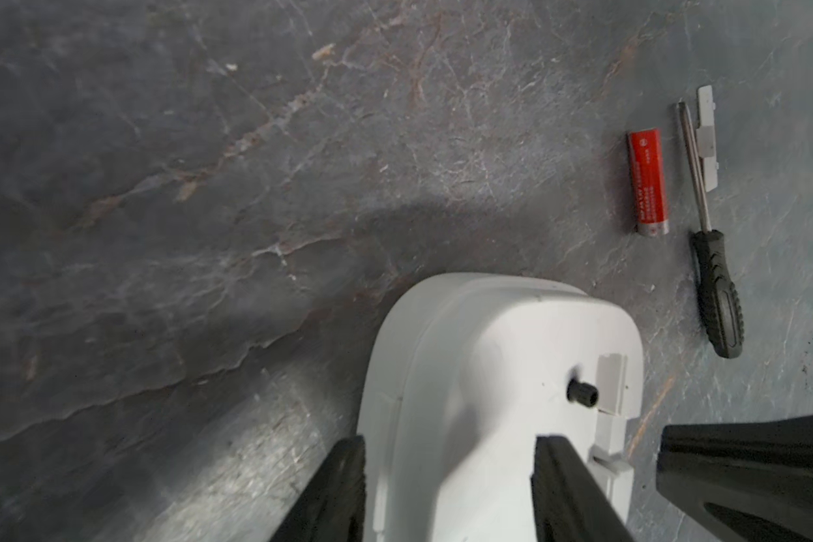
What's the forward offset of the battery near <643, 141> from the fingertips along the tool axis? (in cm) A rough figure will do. About 13 cm
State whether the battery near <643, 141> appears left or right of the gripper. Right
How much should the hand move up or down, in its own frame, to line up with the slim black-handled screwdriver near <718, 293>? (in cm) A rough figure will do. Down 6 cm
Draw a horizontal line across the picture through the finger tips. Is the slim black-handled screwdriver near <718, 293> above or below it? Above
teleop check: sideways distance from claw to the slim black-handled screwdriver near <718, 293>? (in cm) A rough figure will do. Right 16 cm
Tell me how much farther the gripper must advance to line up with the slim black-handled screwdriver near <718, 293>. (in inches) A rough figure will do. About 6 in
